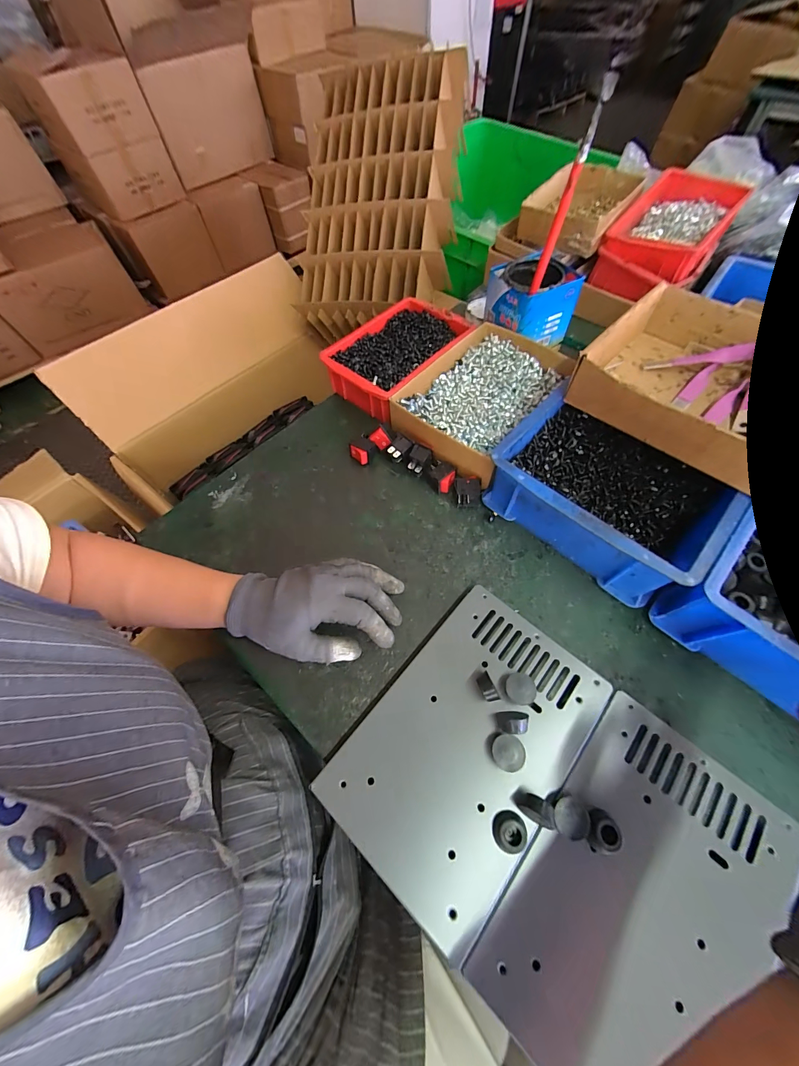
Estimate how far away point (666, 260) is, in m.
0.501
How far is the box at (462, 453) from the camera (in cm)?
45.8
